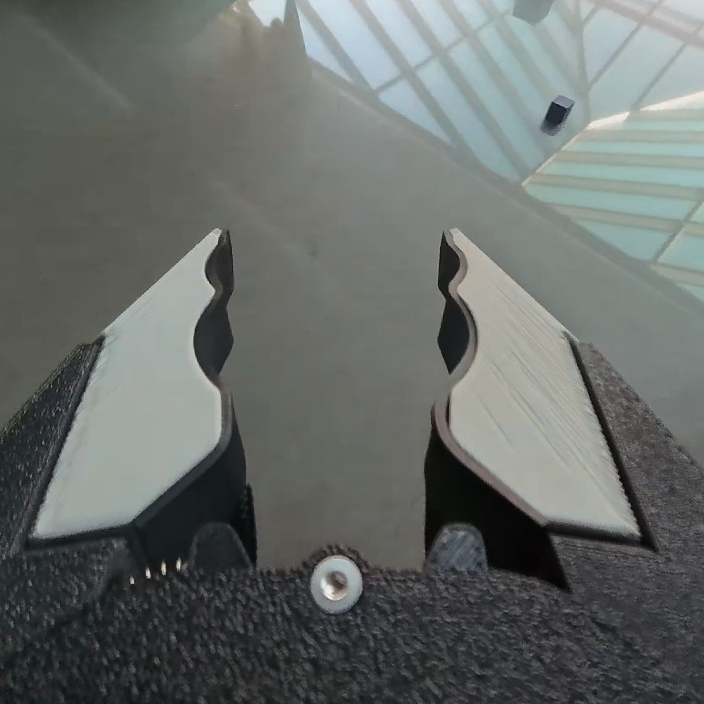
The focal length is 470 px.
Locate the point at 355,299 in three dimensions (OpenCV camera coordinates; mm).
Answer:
(1, -26, 210)

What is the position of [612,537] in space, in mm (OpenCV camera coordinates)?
(33, 22, 66)

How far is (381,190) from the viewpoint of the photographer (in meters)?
0.238

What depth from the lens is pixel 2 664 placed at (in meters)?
0.054

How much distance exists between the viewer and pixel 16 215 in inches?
8.76

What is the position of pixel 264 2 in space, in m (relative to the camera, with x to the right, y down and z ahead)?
(-0.066, -0.265, 0.314)

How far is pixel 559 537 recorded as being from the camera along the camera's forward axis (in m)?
0.066

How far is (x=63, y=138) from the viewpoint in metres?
0.246

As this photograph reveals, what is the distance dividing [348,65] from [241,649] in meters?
0.318

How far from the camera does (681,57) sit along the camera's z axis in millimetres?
298

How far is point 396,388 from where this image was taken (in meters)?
0.194

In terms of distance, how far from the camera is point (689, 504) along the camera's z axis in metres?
0.069

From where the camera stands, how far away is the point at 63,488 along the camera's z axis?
68 mm
